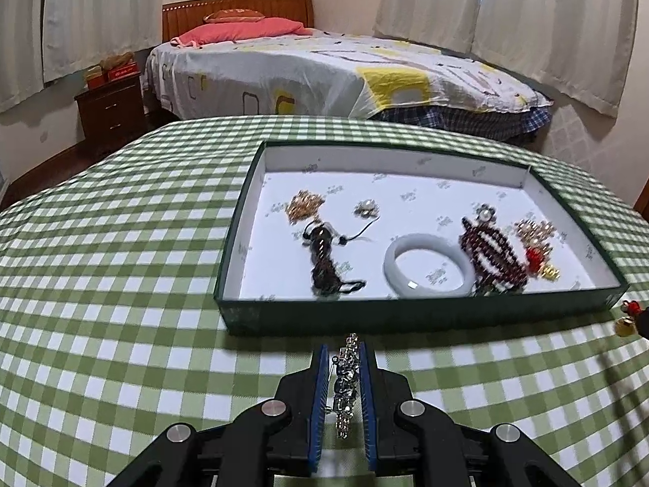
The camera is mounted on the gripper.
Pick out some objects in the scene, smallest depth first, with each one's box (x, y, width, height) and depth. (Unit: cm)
white jade bangle: [384, 233, 91, 65], 20.5 cm
dark red bead bracelet: [460, 217, 68, 74], 22.3 cm
gold brooch: [285, 190, 40, 35], 25.8 cm
silver pearl earring: [354, 199, 25, 20], 26.8 cm
silver pearl earring: [476, 204, 21, 20], 27.0 cm
brown wooden nightstand: [75, 73, 72, 82], 133.8 cm
red pillow: [171, 17, 141, 30], 136.4 cm

